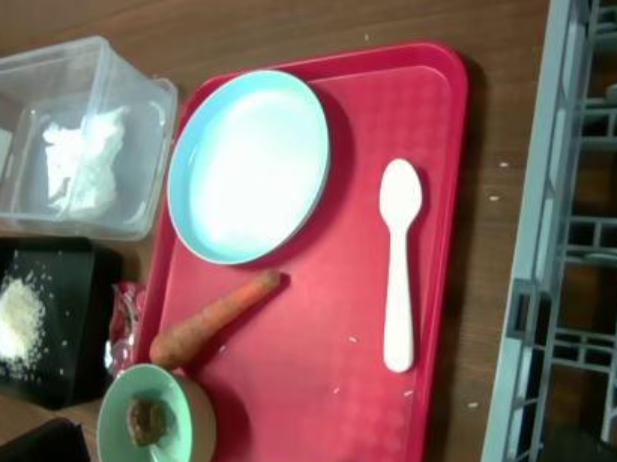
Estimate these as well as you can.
Suppose the carrot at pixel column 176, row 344 is slid to the left in the camera's view while the gripper stays still. Relative to the gripper, is the carrot moving away from it or toward it?
A: toward it
B: away from it
B: away from it
From the camera's view, which way would the carrot have to be slid to move it toward the gripper, left or right?
A: right
B: left
A: right
